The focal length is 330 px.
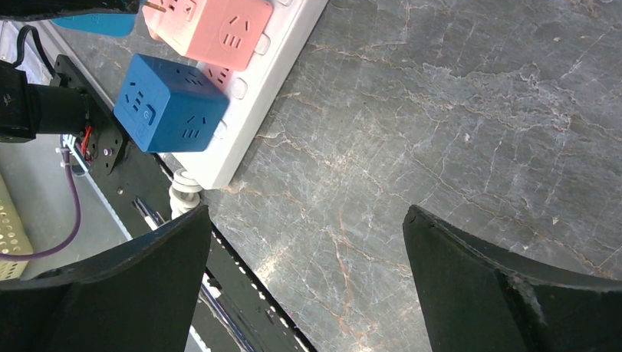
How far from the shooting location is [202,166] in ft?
1.035

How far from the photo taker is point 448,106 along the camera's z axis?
229 millimetres

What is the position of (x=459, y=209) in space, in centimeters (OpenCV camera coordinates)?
(10.4, 2.4, 23.2)

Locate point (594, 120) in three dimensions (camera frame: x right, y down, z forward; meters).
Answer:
(0.164, -0.032, 0.190)

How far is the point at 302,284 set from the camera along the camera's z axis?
305mm

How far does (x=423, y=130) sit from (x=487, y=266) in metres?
0.171

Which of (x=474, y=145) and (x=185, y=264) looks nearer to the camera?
(x=185, y=264)

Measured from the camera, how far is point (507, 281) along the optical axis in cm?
7.1

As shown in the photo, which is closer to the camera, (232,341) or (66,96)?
(232,341)

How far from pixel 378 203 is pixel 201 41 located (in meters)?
0.176

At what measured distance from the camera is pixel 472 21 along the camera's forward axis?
216 mm

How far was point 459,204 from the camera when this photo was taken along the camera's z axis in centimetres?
23.1

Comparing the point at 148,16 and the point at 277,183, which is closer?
the point at 148,16

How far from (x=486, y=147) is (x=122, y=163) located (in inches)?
16.53

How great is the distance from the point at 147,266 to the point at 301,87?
0.738ft

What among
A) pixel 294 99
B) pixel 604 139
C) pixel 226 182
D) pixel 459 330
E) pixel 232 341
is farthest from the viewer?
pixel 232 341

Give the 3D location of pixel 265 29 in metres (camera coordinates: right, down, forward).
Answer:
(-0.036, -0.117, 0.263)

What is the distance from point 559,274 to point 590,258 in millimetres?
166

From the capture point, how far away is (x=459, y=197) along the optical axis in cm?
23.1

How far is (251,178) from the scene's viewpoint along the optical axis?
32.4 cm

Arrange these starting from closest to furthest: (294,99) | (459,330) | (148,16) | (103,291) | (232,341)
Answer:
(103,291)
(459,330)
(148,16)
(294,99)
(232,341)

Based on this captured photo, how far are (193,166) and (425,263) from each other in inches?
10.10

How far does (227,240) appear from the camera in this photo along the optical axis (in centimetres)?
34.9
